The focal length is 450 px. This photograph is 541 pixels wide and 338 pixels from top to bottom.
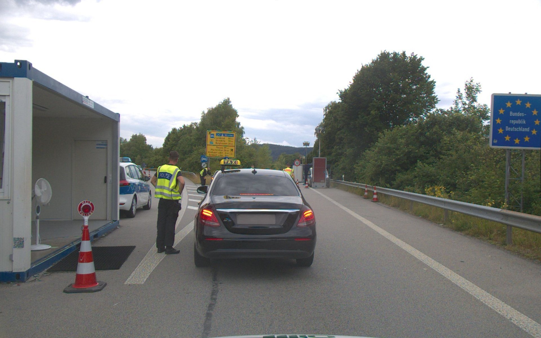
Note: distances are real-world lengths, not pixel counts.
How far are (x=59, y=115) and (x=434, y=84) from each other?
36489mm

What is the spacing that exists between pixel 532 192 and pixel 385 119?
30160mm

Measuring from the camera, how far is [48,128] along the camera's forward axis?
11.6m

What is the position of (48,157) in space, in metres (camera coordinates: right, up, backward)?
(-5.78, 0.22, -11.62)

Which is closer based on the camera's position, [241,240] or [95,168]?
[241,240]

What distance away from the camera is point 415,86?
42.3 m

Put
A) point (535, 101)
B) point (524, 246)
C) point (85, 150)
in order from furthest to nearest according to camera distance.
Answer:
point (535, 101) > point (85, 150) > point (524, 246)

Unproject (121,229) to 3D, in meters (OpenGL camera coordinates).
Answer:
(-3.76, -1.48, -11.12)

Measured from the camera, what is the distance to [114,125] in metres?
11.8

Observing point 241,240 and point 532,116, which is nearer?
point 241,240

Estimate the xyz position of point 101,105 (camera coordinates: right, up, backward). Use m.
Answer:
(-3.81, 1.27, -9.98)

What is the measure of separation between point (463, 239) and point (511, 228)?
41.2 inches

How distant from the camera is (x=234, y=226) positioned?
6085mm

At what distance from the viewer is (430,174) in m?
20.1

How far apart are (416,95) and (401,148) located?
18967 mm

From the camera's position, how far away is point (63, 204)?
1166 cm

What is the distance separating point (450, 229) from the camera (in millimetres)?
12058

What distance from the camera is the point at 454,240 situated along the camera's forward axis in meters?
10.1

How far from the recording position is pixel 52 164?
11.6 meters

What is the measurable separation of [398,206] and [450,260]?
1248 cm

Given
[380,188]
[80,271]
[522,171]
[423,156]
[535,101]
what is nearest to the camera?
[80,271]

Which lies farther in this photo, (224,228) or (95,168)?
(95,168)

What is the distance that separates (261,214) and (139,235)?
16.6ft
